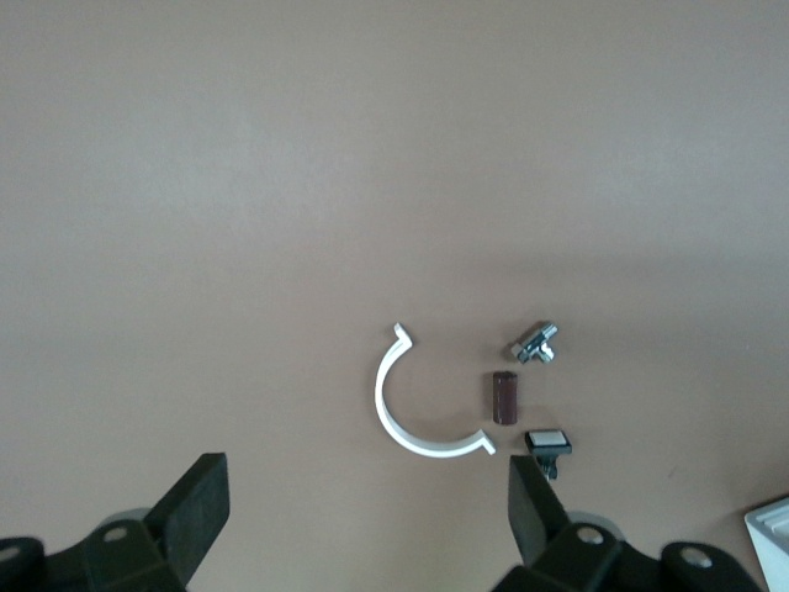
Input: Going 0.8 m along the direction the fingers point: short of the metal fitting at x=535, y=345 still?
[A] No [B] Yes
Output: A
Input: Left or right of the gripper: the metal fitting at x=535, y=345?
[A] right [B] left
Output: A
